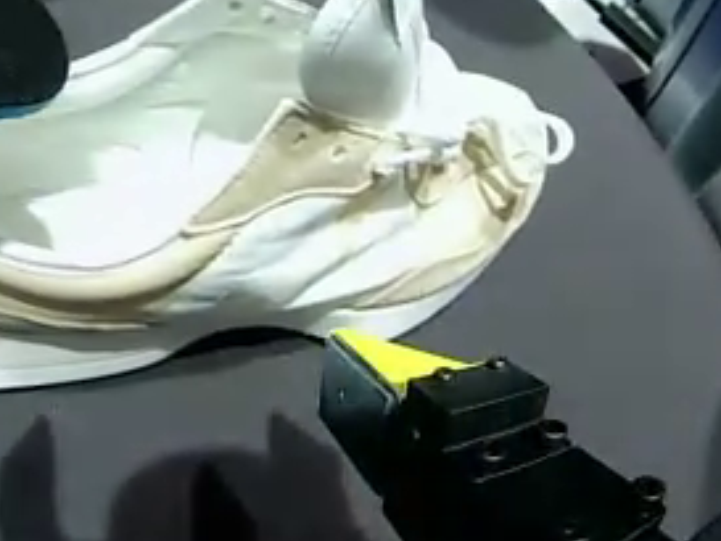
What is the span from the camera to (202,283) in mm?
158

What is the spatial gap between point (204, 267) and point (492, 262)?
0.177m

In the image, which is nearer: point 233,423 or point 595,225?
point 233,423

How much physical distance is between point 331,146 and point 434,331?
13.2 centimetres

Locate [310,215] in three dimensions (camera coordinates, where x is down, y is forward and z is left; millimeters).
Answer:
(-16, 163, 15)

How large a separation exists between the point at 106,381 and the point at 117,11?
22.9cm

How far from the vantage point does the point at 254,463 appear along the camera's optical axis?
209 mm

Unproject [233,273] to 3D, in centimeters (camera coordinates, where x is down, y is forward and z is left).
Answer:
(0.1, 16.0, 3.7)

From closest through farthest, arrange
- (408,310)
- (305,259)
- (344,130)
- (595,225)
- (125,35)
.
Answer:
1. (344,130)
2. (305,259)
3. (408,310)
4. (125,35)
5. (595,225)

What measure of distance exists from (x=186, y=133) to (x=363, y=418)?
0.445ft

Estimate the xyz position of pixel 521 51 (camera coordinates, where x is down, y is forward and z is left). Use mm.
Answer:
(-150, 388, -131)

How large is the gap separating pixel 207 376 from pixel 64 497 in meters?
0.074

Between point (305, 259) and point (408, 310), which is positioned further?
point (408, 310)

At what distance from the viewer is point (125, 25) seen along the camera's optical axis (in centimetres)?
28.7

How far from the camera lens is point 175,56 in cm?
16.9

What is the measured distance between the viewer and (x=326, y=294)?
19.8 cm

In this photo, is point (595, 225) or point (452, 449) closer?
point (452, 449)

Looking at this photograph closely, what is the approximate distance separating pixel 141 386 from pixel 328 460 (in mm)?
81

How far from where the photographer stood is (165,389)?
20.9cm

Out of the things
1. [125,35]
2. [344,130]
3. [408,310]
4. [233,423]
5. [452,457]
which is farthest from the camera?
[125,35]

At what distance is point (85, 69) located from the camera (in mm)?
157

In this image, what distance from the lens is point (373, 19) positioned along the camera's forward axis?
122mm

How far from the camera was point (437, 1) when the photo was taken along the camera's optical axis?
388mm
